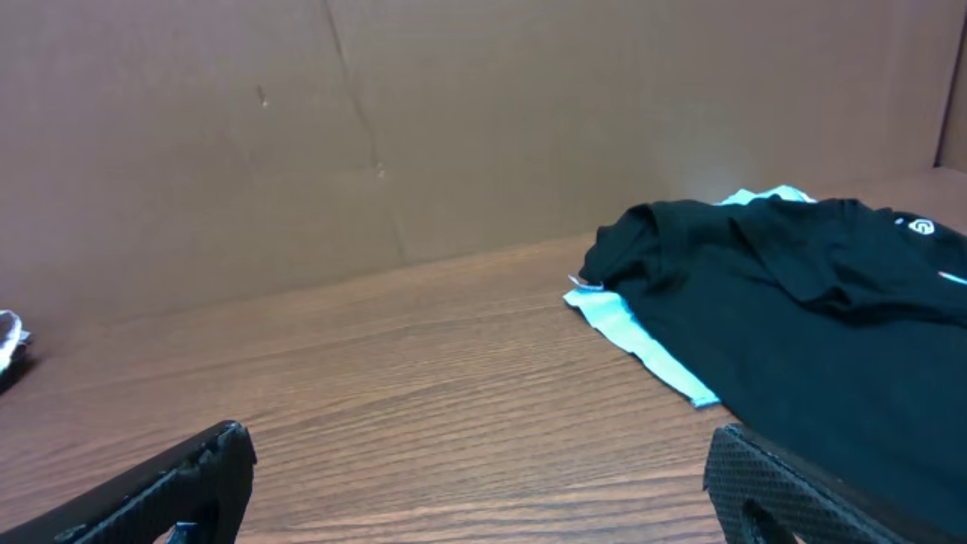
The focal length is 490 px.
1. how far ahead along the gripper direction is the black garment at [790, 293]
About 259mm, forward only.
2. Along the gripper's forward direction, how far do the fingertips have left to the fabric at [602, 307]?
I'd say 323mm.
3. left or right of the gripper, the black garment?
I'd say right.
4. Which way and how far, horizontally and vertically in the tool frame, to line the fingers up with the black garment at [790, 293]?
The gripper should go 235mm right and 99mm down.
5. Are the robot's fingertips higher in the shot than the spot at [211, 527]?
Yes.
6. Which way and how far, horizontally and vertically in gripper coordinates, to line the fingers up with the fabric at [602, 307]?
The gripper should go 110mm right and 146mm down.
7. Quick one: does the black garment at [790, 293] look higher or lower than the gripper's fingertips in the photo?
In the photo, the black garment at [790, 293] appears higher than the gripper's fingertips.
